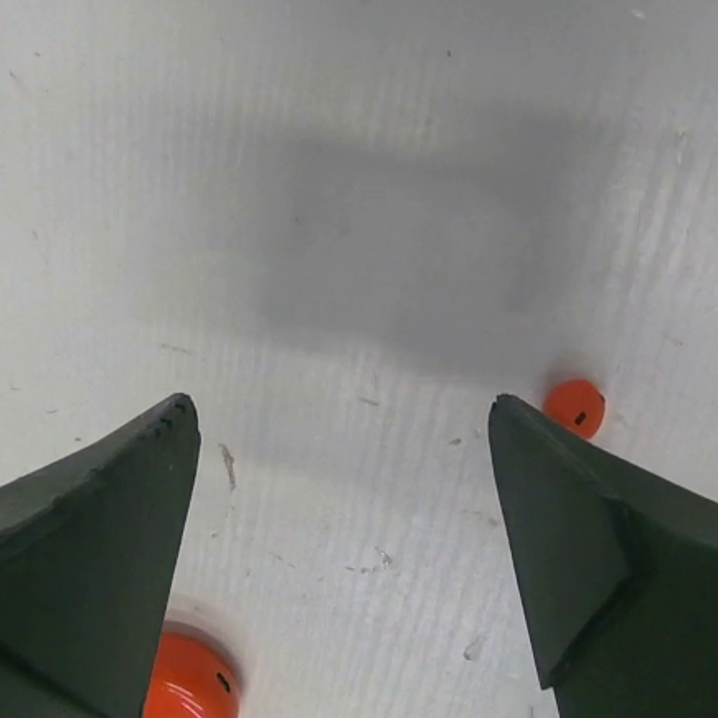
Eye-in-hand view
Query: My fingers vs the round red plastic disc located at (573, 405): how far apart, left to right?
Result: right by 60 millimeters
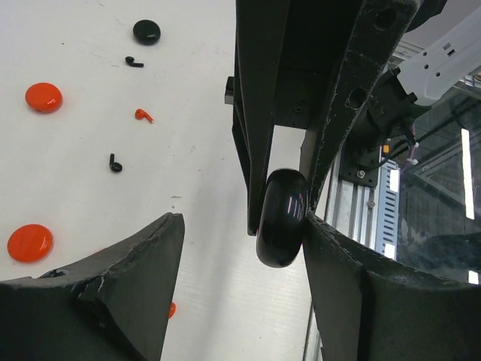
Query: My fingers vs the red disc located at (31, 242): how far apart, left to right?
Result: left by 266 millimeters
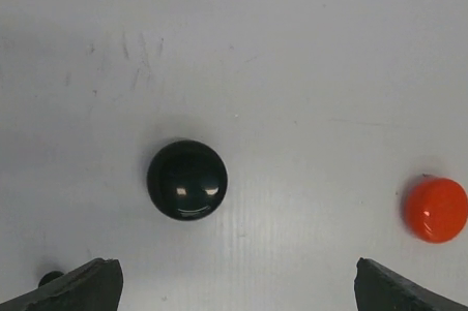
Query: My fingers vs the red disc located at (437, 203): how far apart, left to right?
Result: right by 144 millimeters
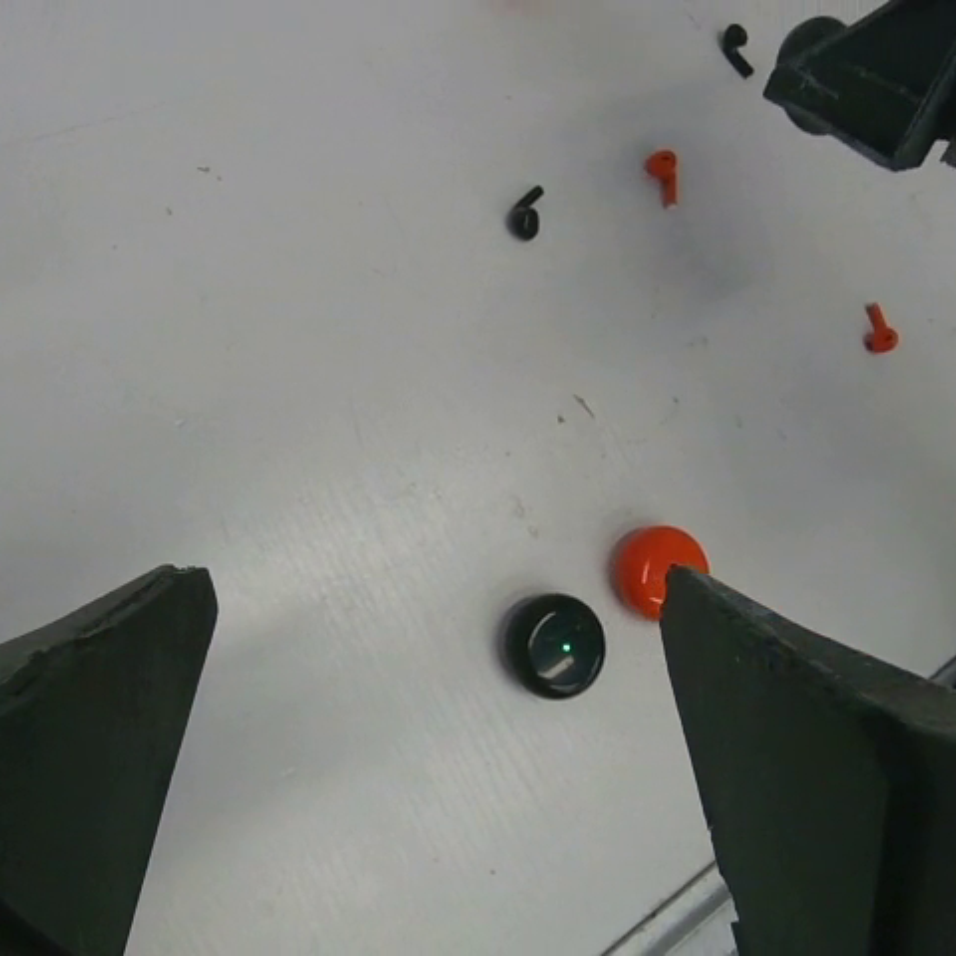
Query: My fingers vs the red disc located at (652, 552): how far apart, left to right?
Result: right by 107 millimeters
